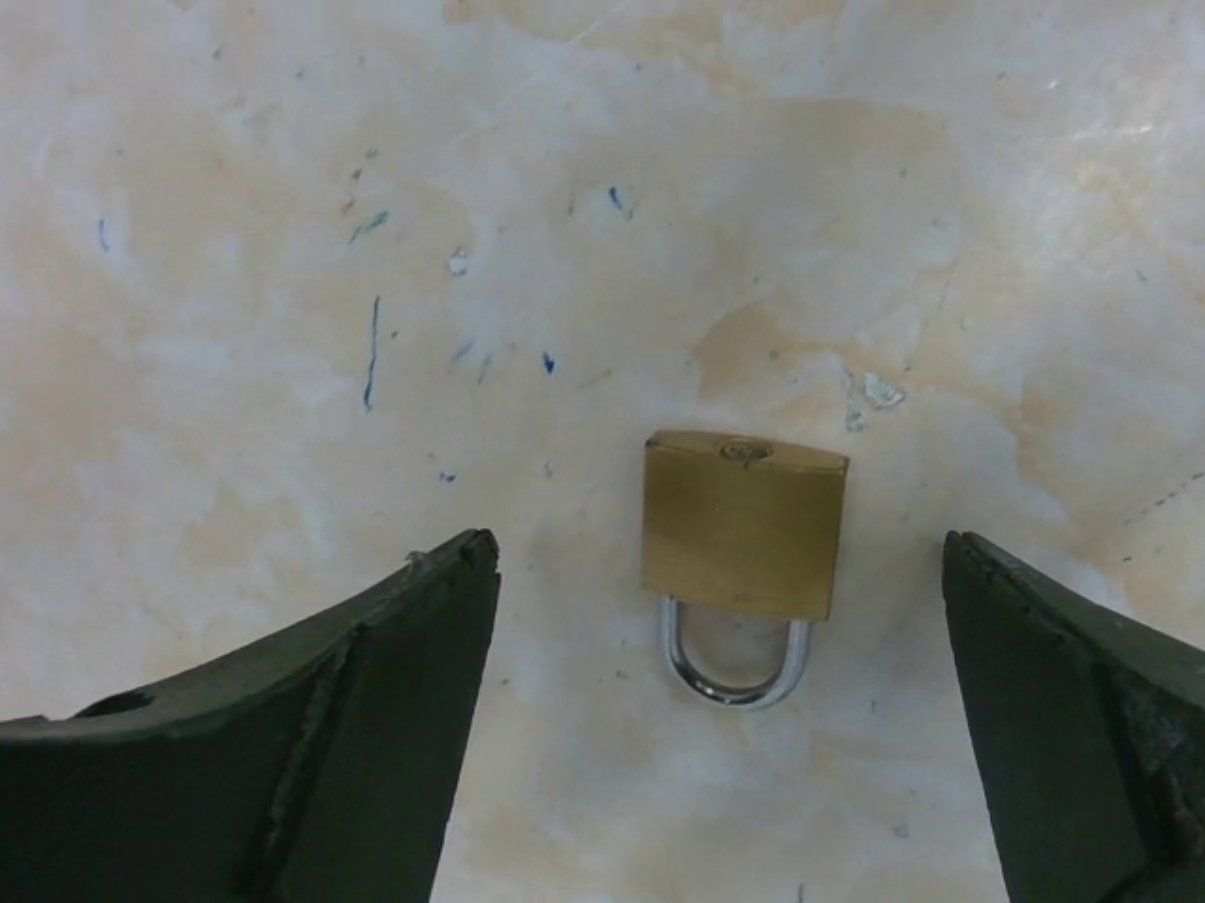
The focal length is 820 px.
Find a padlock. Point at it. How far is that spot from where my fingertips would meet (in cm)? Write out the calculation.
Where the fingertips would meet: at (719, 557), depth ≈ 14.9 cm
Padlock: at (742, 493), depth ≈ 14.7 cm
Ahead = object depth − fingertip depth = 14.7 − 14.9 = -0.2 cm
Right of the fingertips ≈ 0.4 cm
Down from the fingertips ≈ -1.2 cm
Distance = √(ahead² + right² + down²) = √((-0.2)² + 0.4² + (-1.2)²) = 1.3 cm
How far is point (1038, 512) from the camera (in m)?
0.147
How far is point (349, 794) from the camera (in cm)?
8.9
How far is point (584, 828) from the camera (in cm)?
19.4
